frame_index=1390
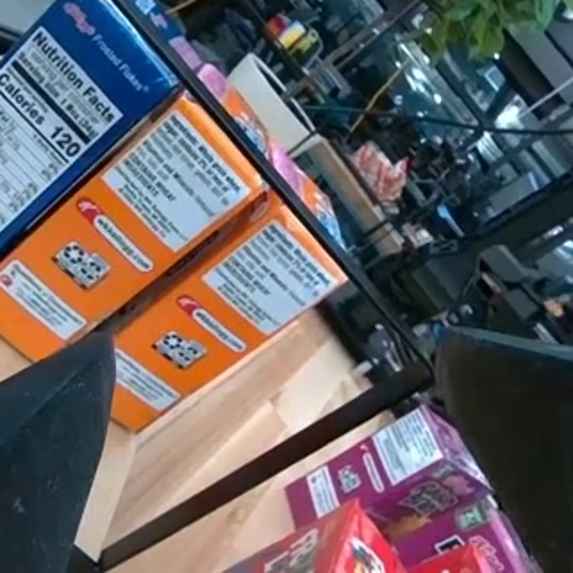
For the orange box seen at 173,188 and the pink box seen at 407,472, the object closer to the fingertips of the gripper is the orange box.
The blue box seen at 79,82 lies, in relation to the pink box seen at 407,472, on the left side of it in the image.
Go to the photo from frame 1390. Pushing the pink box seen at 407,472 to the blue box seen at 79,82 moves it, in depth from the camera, closer
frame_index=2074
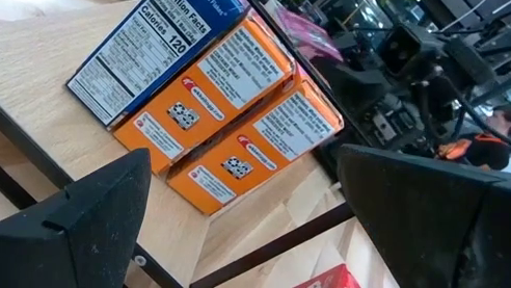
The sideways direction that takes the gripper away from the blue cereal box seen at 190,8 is right.
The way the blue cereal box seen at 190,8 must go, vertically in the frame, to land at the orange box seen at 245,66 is down.
